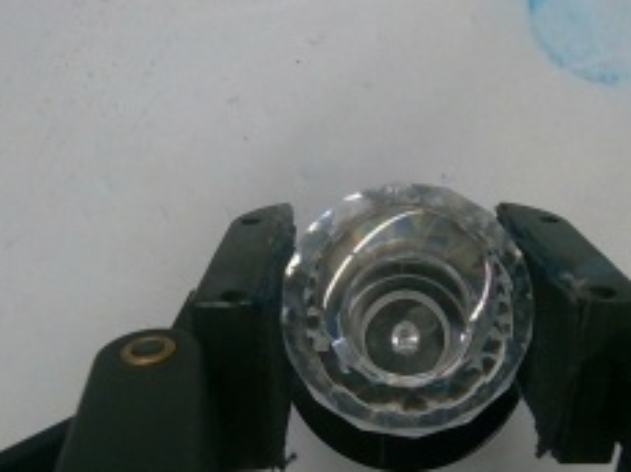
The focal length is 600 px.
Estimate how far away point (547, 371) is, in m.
0.09
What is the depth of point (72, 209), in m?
0.16
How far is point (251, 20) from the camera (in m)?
0.17
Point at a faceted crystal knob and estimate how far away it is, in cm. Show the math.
Position in the image: (407, 281)
Edges: (407, 185), (407, 434)
Apparent size = 434 - 185 = 249 px
True size ≈ 3.8 cm
Distance = focal length · true size / apparent size = 600 · 3.8 / 249 = 9.2 cm
